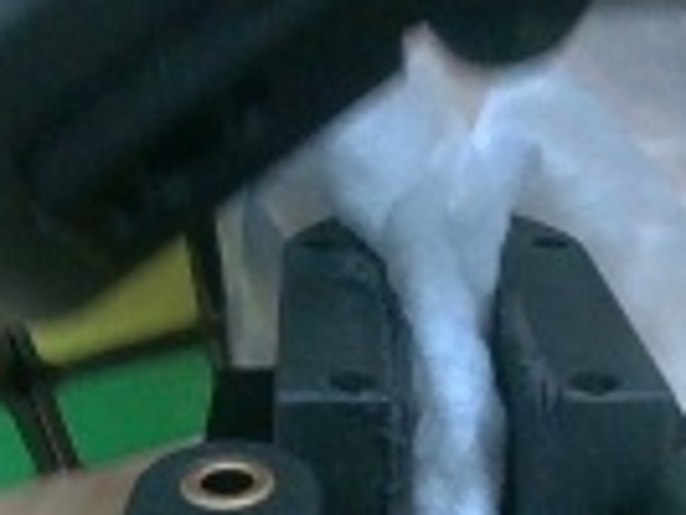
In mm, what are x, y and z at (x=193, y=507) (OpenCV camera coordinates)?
(-11, 18, 79)

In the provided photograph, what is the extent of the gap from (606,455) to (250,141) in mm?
43

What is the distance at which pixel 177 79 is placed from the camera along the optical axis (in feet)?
0.18

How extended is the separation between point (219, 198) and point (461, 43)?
0.02 metres

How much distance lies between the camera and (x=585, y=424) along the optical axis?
8.7 cm

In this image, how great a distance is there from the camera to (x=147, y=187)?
2.43 inches

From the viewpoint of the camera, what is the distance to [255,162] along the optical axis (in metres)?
0.06

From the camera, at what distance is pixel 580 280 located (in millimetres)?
104

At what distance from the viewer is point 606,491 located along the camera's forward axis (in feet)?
0.29

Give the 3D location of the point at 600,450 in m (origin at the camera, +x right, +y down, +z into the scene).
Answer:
(0.020, 0.015, 0.087)

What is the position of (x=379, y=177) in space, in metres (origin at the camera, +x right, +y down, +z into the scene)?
(0.003, -0.008, 0.107)

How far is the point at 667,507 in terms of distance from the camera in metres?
0.08

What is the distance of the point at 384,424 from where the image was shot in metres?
0.09

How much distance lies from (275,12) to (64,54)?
11 mm

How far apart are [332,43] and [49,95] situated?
1.5 centimetres

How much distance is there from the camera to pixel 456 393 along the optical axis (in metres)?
0.10
